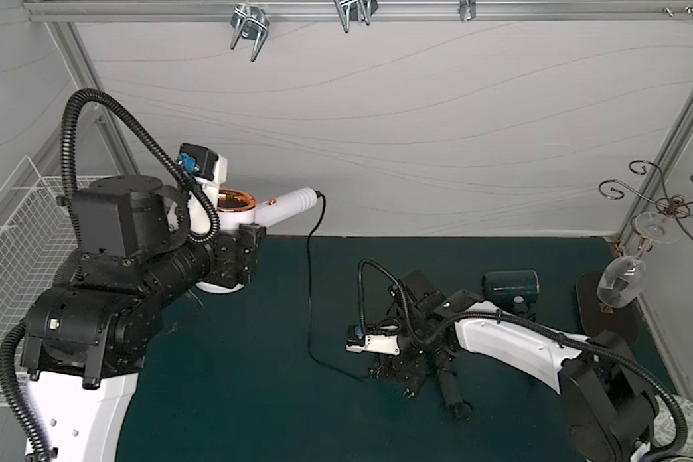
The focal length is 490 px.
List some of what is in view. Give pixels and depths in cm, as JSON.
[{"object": "grey dryer black cord", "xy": [411, 393], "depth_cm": 95.5}, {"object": "green hair dryer", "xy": [526, 282], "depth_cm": 106.5}, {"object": "grey hair dryer", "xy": [443, 354], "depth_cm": 97.7}, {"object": "black ornate jewelry stand", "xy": [669, 220], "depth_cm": 85.2}]
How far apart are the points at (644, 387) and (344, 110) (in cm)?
74.3
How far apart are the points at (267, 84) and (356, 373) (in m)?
0.597
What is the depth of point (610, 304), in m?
0.908
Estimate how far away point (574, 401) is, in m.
0.522
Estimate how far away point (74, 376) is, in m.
0.365
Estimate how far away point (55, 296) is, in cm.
38.1
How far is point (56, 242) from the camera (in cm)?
79.3
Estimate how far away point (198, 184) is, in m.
0.479
